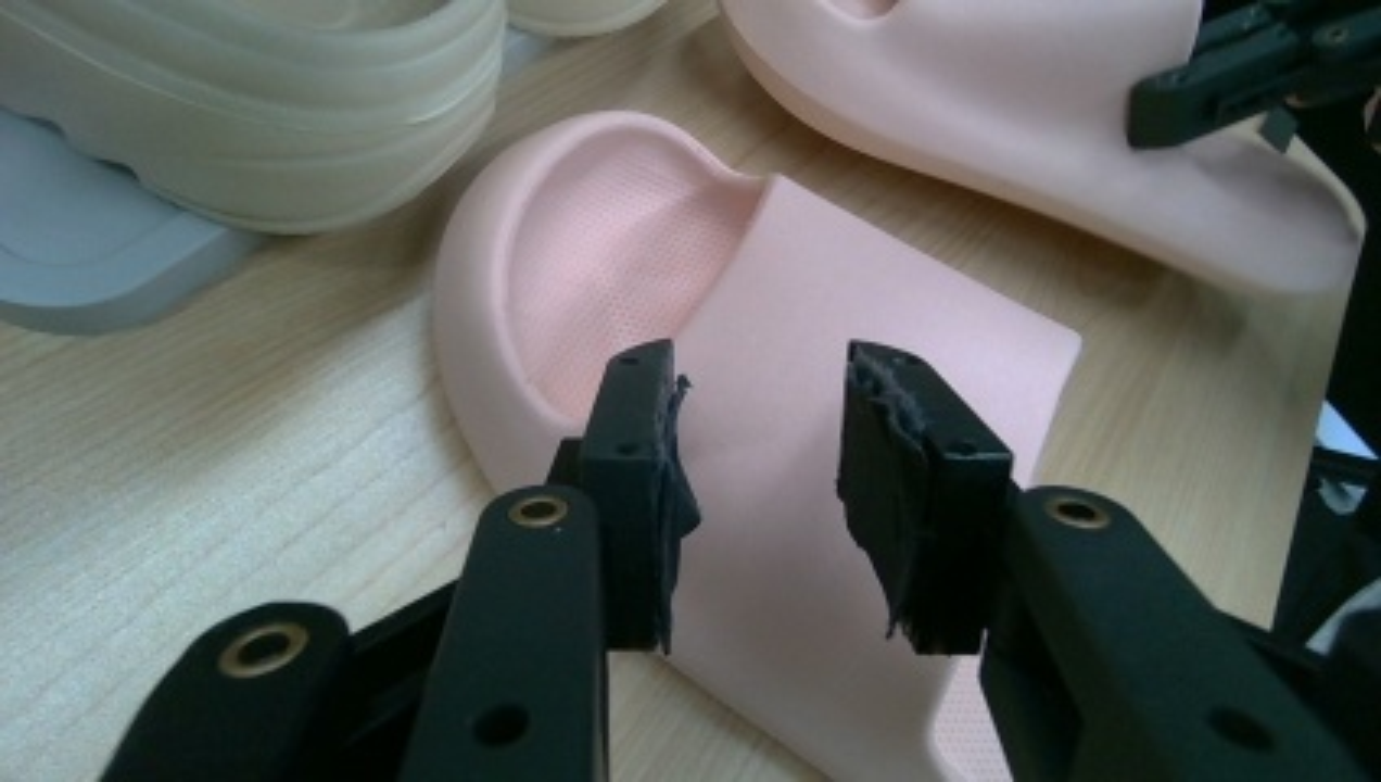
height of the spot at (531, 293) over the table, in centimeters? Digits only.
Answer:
2.6
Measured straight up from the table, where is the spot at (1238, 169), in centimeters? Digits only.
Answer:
6.0
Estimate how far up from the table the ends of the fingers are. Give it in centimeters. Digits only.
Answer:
7.4
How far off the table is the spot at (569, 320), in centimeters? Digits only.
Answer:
1.9
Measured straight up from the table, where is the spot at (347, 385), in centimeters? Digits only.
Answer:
0.0
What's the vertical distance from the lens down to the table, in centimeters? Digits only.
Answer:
17.0
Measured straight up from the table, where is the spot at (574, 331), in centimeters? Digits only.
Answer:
1.8
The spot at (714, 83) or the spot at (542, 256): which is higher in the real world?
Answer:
spot at (542, 256)
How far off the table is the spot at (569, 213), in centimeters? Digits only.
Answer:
3.3
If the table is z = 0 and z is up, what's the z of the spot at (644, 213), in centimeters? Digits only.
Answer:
2.5
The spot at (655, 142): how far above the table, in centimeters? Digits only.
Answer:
3.9
